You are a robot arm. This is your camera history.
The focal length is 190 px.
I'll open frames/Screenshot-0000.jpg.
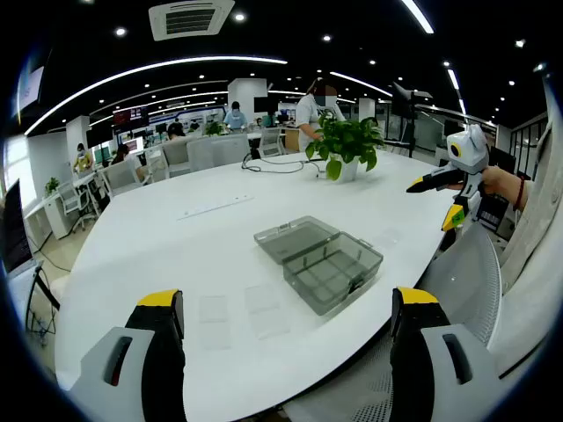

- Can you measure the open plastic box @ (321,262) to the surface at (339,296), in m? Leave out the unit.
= 0.120
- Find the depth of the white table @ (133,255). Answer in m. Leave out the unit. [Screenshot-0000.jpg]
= 0.369
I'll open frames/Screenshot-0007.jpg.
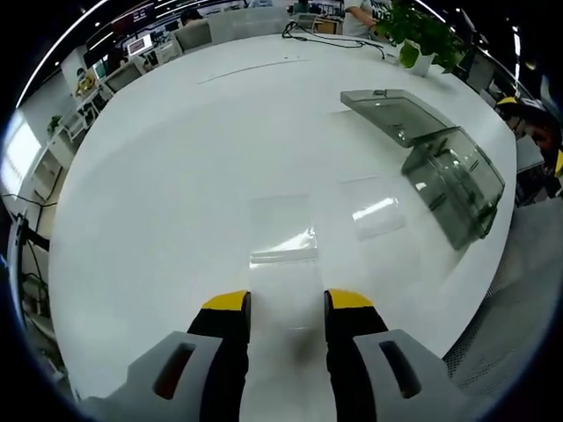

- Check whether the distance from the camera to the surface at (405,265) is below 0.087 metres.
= no
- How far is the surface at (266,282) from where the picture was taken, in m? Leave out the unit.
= 0.127
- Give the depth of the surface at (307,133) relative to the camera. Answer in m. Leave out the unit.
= 0.202
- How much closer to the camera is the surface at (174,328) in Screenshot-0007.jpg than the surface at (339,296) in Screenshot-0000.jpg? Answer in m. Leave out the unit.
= 0.150
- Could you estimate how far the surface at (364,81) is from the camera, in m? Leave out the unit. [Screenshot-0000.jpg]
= 4.304
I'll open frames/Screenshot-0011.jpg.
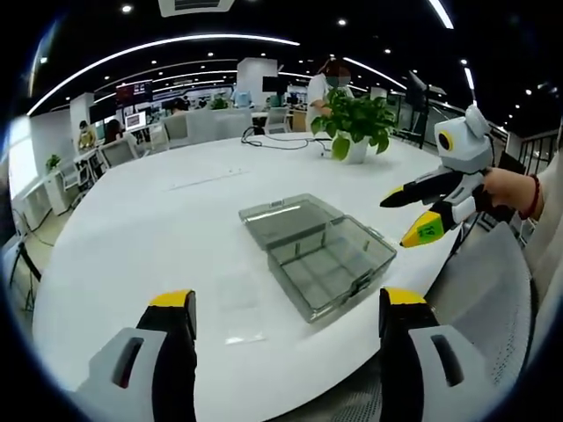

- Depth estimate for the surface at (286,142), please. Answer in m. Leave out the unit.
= 0.969
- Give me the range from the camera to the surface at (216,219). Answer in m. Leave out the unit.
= 0.368
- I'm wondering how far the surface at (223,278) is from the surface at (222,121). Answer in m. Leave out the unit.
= 1.092
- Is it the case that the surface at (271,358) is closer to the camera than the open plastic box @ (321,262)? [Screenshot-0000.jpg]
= yes
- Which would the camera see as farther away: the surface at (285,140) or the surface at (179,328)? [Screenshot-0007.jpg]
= surface at (285,140)
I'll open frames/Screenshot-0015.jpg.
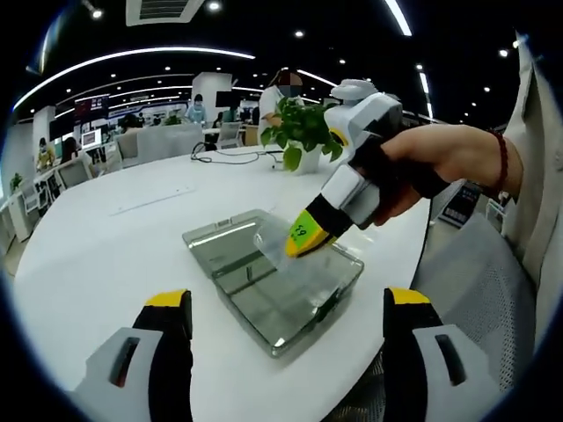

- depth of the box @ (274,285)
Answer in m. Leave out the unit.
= 0.242
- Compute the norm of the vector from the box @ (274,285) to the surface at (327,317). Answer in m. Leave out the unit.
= 0.086
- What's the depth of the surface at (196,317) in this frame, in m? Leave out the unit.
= 0.177
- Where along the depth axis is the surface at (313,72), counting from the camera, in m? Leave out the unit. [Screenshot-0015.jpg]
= 4.265
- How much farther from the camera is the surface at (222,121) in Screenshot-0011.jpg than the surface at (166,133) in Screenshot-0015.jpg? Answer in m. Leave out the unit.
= 0.160
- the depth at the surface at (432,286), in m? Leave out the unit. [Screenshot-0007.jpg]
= 0.117
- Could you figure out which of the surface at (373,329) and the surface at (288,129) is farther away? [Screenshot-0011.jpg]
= surface at (288,129)
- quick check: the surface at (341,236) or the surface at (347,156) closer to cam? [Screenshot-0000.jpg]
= surface at (341,236)
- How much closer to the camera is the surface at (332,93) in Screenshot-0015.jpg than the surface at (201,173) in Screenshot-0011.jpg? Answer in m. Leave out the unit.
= 0.416
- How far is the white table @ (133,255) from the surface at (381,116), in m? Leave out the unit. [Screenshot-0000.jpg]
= 6.385
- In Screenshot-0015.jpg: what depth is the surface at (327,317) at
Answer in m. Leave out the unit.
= 0.199
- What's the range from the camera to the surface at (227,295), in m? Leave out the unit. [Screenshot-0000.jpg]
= 0.298
